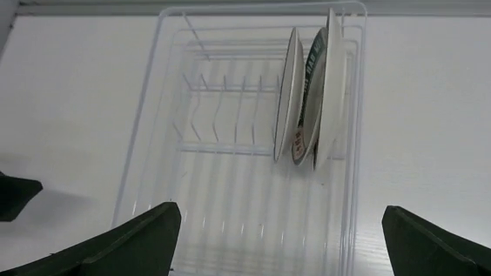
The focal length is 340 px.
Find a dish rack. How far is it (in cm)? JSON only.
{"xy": [267, 231], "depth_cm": 50.9}
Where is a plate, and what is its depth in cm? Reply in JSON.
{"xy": [292, 100], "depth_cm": 42.3}
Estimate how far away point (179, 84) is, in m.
0.61
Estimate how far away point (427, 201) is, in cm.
48.0
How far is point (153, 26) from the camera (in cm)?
65.2
